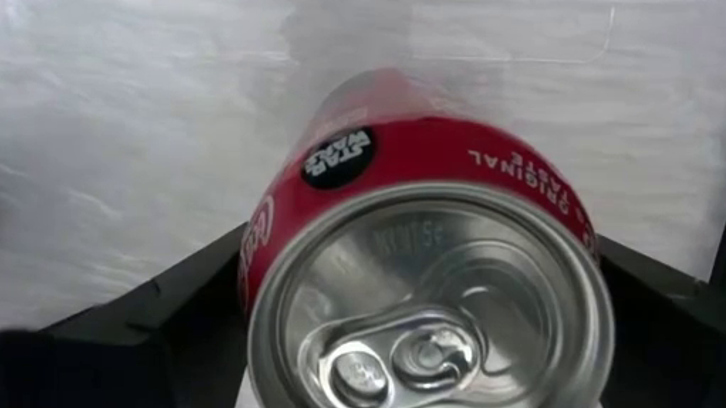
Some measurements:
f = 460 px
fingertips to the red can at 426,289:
4.0 cm
